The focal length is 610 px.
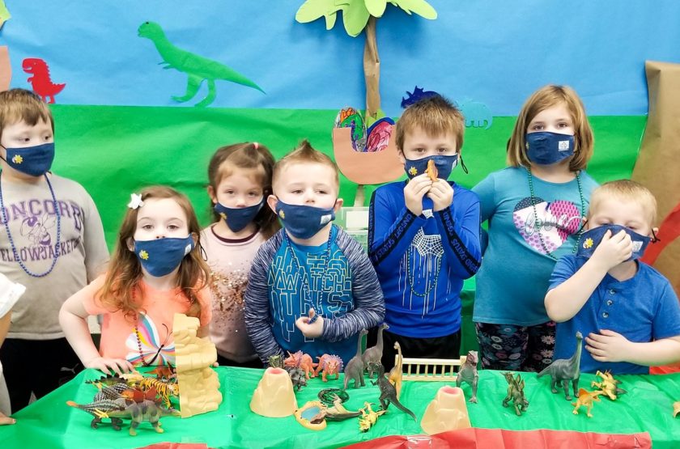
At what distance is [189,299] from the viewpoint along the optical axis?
2.01 meters

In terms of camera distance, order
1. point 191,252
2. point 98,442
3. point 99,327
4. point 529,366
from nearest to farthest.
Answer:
point 98,442 → point 191,252 → point 529,366 → point 99,327

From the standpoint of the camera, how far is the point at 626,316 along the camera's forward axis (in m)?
1.91

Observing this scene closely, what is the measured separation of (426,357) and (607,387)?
69 cm

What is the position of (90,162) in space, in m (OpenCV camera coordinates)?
(-1.39, -0.35, 3.41)

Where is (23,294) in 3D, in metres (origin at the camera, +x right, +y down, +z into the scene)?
(-1.23, 0.28, 2.38)

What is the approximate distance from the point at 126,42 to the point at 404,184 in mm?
1911

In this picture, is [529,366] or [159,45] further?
[159,45]

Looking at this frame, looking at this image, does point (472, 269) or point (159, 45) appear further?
point (159, 45)

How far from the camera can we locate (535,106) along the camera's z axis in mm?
2418

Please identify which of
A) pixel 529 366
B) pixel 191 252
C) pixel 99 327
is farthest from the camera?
pixel 99 327

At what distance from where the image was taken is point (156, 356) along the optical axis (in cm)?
194

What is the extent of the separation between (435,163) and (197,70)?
1.83 m

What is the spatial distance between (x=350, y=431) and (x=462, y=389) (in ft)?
1.29

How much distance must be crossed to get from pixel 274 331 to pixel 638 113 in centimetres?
262

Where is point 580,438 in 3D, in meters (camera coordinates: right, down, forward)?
(0.61, 0.54, 1.54)

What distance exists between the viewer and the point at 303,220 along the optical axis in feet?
6.49

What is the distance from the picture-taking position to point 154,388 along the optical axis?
1.66 metres

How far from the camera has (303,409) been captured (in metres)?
1.63

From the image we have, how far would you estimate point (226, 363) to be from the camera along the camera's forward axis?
7.85 ft

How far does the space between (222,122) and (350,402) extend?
2.19 metres

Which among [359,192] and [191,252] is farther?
[359,192]

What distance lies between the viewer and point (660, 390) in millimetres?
1812
